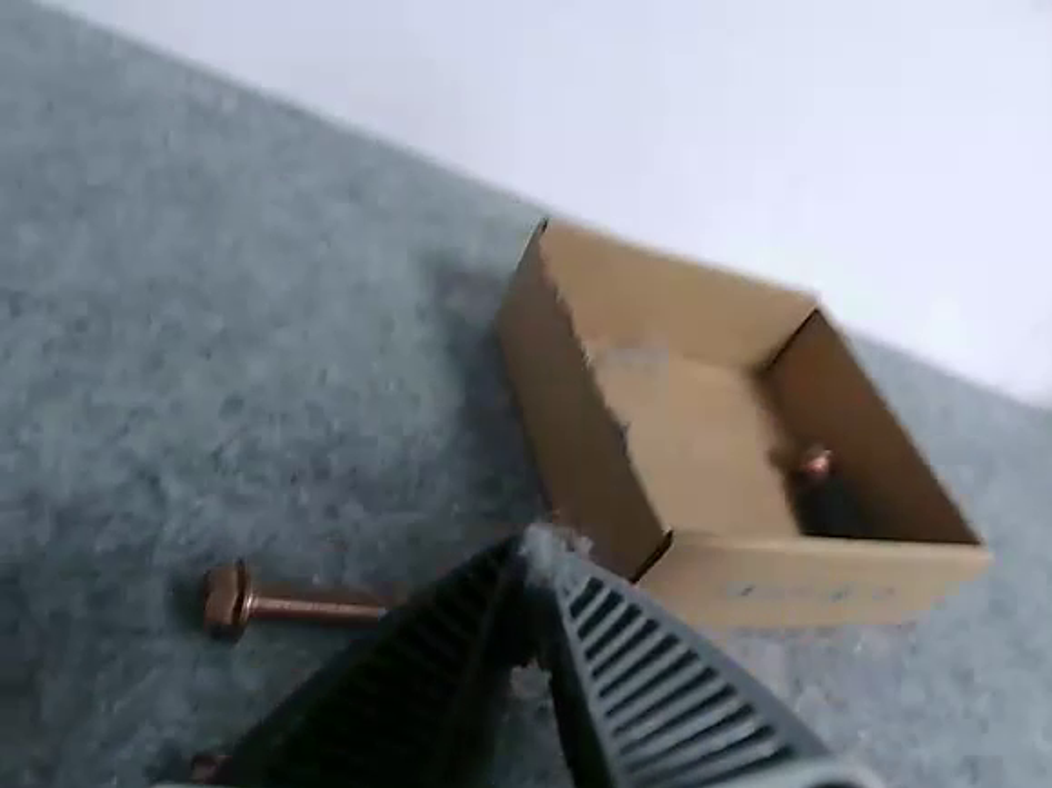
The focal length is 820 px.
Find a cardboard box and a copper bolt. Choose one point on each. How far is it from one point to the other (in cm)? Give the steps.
Cardboard box: at (673, 380), depth ≈ 38.0 cm
Copper bolt: at (237, 600), depth ≈ 19.8 cm
Difference across the image ≈ 14.2 cm
Depth difference = 38.0 − 19.8 = 18.2 cm
Total distance = √(difference across the image² + depth difference²) = √(14.2² + 18.2²) = 23.1 cm
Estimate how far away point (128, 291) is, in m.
0.267
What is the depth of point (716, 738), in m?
0.087
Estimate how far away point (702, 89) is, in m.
0.411
